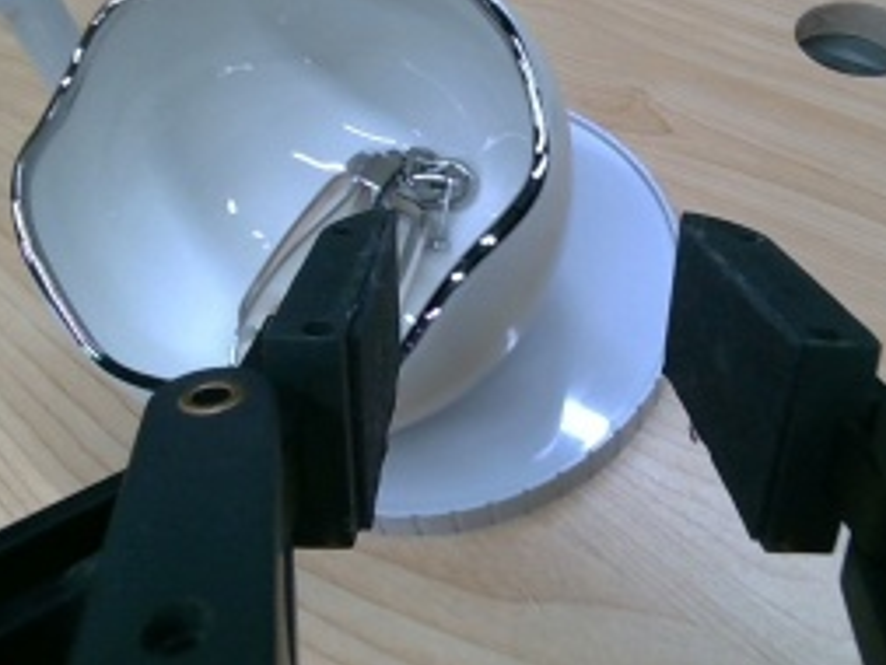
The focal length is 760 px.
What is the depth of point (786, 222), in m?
0.266
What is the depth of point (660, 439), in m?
0.222
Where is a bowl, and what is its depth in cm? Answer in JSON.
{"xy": [309, 82], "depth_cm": 23.7}
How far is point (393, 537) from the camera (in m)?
0.211
